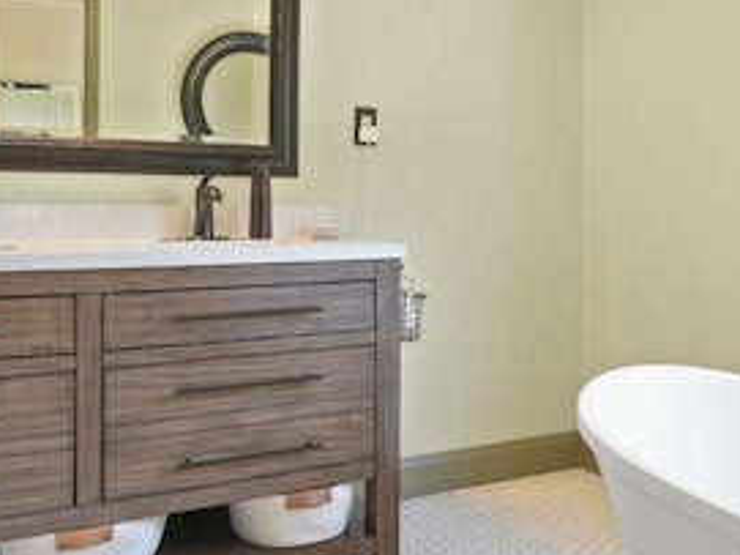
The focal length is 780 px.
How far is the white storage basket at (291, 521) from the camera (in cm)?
193.9
